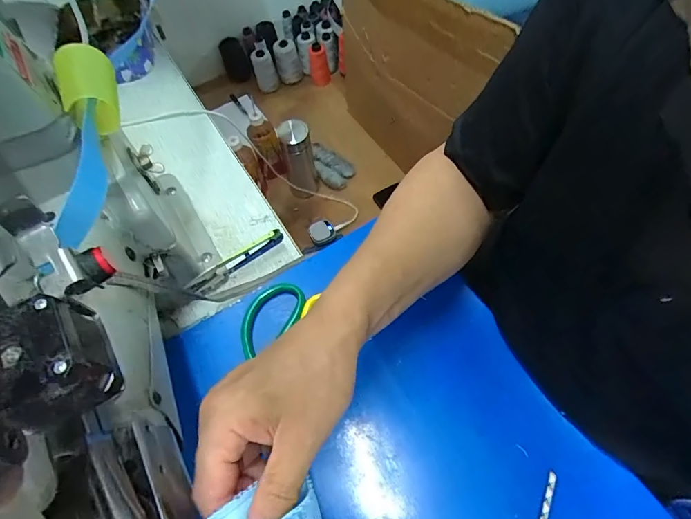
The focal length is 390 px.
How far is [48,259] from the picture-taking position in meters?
0.180

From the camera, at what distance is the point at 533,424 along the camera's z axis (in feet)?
1.211

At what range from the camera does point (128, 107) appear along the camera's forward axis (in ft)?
1.952

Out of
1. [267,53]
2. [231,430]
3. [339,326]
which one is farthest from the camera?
[267,53]

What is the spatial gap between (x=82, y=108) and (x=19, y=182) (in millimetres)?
68

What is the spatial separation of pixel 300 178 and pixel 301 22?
1.614 feet

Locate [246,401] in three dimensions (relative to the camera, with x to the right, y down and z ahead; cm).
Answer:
(-5.2, 7.5, 20.7)

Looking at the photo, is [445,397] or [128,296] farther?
[445,397]

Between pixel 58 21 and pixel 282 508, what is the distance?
2.670ft

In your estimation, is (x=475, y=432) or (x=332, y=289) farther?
(x=475, y=432)

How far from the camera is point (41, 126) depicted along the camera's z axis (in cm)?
26.4

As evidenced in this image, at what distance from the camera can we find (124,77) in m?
0.610

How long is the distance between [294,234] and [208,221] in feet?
1.660

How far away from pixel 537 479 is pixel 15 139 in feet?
1.588

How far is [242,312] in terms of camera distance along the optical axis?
40.9 cm

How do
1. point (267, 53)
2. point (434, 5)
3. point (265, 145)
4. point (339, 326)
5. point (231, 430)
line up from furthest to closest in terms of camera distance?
point (267, 53)
point (265, 145)
point (434, 5)
point (339, 326)
point (231, 430)

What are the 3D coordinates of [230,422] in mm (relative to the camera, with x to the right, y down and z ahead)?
(-60, 85, 204)

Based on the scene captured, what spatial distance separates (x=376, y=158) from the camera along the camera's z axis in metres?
1.037

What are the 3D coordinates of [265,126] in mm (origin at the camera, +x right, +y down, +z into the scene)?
(-185, -308, 904)

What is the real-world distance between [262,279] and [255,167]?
557mm

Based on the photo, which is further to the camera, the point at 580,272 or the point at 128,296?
the point at 580,272

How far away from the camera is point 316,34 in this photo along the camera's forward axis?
3.486 ft

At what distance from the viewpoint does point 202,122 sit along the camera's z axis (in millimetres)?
577
